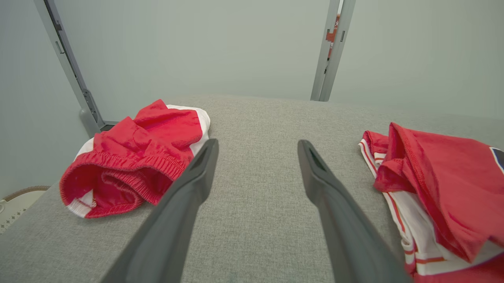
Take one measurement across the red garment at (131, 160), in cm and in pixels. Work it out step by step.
True size ≈ 17.7 cm
Edge pixels: (85, 217), (175, 106)
Apparent size = √((175 - 85)² + (217 - 106)²) = 143 px
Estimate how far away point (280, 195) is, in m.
0.223
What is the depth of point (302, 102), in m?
0.461
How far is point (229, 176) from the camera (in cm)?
24.6
